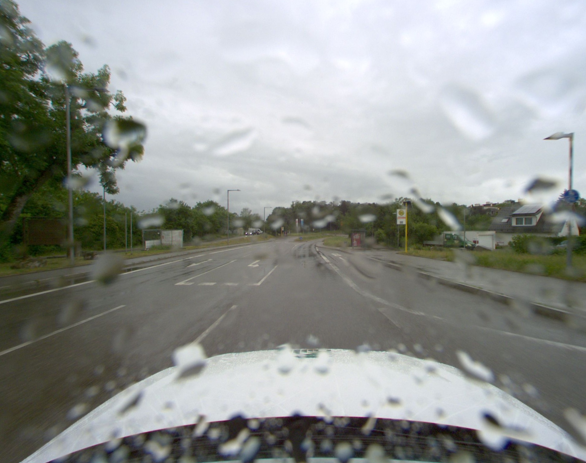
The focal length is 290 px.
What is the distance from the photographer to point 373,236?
57.0 m

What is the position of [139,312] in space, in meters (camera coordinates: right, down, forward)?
(-2.97, 1.56, 5.78)

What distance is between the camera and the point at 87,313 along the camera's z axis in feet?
19.0

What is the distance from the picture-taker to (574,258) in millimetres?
9145

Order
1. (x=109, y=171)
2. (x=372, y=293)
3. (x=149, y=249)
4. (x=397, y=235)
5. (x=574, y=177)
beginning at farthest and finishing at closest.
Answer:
(x=397, y=235) > (x=149, y=249) > (x=109, y=171) > (x=574, y=177) > (x=372, y=293)

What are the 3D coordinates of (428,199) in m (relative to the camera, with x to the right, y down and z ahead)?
(30.77, -7.15, 65.16)

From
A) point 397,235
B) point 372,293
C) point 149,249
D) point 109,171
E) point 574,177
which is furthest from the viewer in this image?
point 397,235

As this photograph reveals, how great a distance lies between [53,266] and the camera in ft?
42.2

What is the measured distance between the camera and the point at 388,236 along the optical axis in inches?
1768

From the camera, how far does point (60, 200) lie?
34465 mm

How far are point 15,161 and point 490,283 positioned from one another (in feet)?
68.6

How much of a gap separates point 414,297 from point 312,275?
188 inches

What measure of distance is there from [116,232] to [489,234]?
4781cm

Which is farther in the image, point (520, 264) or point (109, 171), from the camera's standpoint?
point (109, 171)

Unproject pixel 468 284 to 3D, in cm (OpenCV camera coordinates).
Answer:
(491, 147, 799)

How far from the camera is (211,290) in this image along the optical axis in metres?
8.04

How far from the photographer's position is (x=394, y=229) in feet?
132

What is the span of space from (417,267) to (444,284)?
3.26 m

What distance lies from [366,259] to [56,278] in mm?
14680

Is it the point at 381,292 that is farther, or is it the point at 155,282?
the point at 155,282

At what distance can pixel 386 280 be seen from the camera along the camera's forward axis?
936 cm

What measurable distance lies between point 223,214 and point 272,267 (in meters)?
60.9

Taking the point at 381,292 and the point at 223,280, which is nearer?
the point at 381,292
